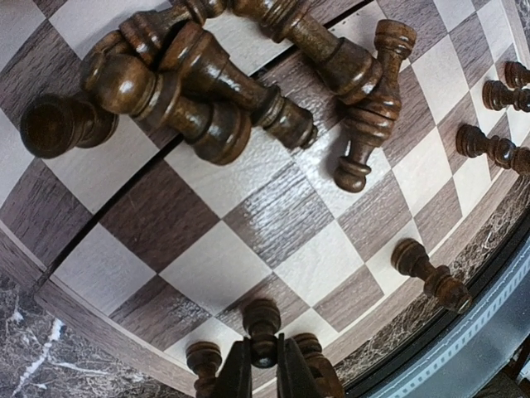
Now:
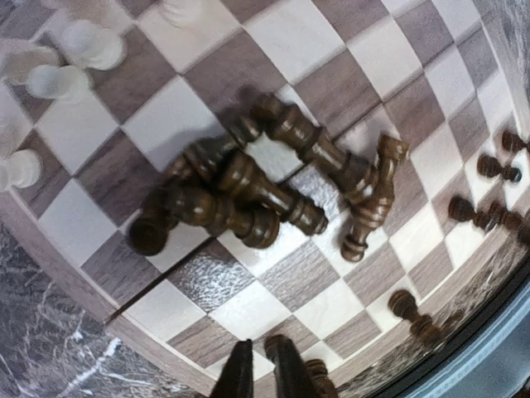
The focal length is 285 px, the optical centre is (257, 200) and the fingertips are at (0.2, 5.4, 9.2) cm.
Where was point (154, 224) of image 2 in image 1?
[59, 106]
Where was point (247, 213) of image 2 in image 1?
[202, 104]
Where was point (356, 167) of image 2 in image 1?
[352, 53]
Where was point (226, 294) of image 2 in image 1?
[181, 243]
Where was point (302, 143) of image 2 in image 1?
[279, 16]
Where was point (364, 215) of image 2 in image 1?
[366, 120]
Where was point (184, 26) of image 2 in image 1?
out of view
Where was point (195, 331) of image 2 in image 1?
[144, 299]
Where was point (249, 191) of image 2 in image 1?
[205, 72]
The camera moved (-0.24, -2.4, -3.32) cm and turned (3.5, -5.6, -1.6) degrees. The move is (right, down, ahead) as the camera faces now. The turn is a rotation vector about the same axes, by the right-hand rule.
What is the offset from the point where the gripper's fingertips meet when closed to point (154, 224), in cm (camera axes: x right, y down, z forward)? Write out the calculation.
Same point in image 1: (59, 106)
Lens distortion: too large to triangulate
Depth by eye: about 8.2 cm
Right of the camera: about -3.1 cm
Down from the camera: about 0.7 cm
Offset = (right, down, depth) - fingertips = (-3.1, 0.7, 8.2) - (0.2, 5.4, 9.2) = (-3.3, -4.7, -1.0) cm
Would closing now pinch that exact spot? no
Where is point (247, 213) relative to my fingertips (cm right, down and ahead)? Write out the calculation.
Same point in image 1: (202, 104)
Lens distortion: small
Without the rotation = (202, 104) rotated by (-3.5, 5.6, 1.6) degrees = (234, 123)
Disparity in y = 123 - 213 = -90 px
Pixels from centre = 123 - 200 = -77 px
Depth = (focal length * move down - pixels from centre * move ahead) / disparity = (285 * (-2.4) - (-77) * (-3.32)) / (-90) = (-684 - 255.64) / (-90) = -939.64 / (-90) = 10.4 cm
Right of the camera = (x - centre x) * depth / focal length = (247 - 257) * 10.4 / 285 = -0.4 cm
Down from the camera = (y - centre y) * depth / focal length = (213 - 200) * 10.4 / 285 = 0.5 cm
Offset = (right, down, depth) - fingertips = (-0.4, 0.5, 10.4) - (0.2, 5.4, 9.2) = (-0.6, -4.9, 1.2) cm
Would closing now pinch that exact spot? no
